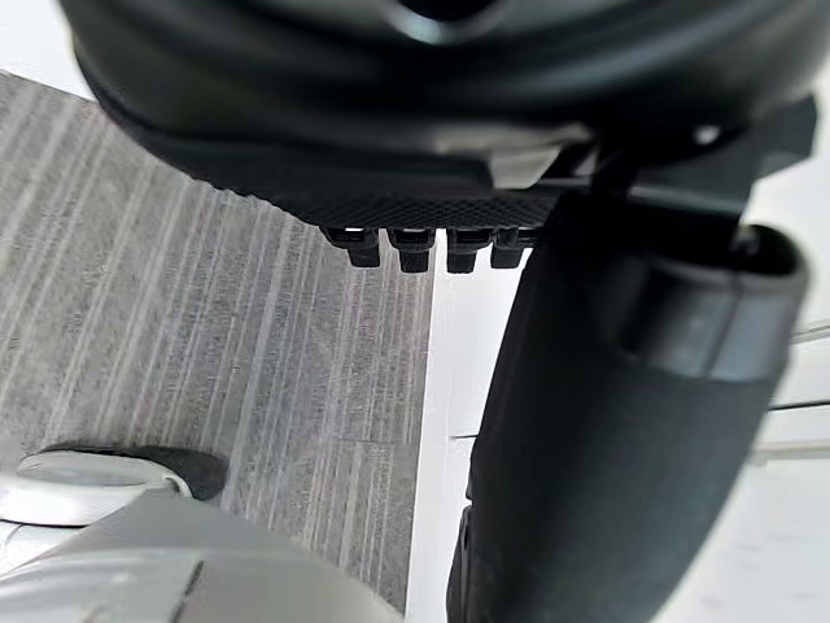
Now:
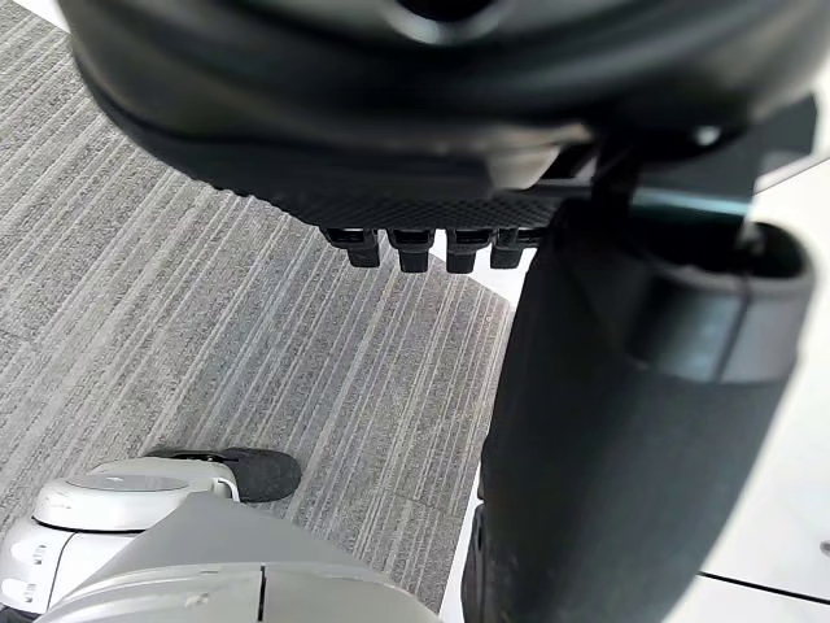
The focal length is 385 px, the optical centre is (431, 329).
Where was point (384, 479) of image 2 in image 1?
[327, 428]
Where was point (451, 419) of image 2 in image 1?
[388, 354]
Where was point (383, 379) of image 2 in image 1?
[303, 329]
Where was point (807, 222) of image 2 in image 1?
hidden
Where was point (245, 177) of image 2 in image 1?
on the gripper
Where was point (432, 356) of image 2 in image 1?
[353, 295]
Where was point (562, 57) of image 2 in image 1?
on the gripper
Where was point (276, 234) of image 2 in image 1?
[137, 194]
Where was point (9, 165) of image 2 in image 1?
out of view
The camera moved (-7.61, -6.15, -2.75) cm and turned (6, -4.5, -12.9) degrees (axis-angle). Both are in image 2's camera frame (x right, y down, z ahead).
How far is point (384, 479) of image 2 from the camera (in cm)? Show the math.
Match in image 1: (327, 428)
Lens distortion: small
Corrected for the turn = (327, 428) rotated by (-6, 4.5, 12.9) degrees = (332, 447)
Shift in x = 332 - 384 = -52 px
Pixels from centre = 332 - 431 = -99 px
Depth = (focal length · move right - pixels from centre · move ahead) / shift = (385 · (-7.61) - (-99) · (-2.75)) / (-52) = (-2929.85 - 272.25) / (-52) = -3202.1 / (-52) = 61.6 cm
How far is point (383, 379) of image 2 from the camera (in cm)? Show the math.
Match in image 1: (303, 329)
Lens distortion: small
Corrected for the turn = (303, 329) rotated by (-6, 4.5, 12.9) degrees = (334, 344)
Shift in x = 334 - 383 = -49 px
Pixels from centre = 334 - 431 = -97 px
Depth = (focal length · move right - pixels from centre · move ahead) / shift = (385 · (-7.61) - (-97) · (-2.75)) / (-49) = (-2929.85 - 266.75) / (-49) = -3196.6 / (-49) = 65.2 cm
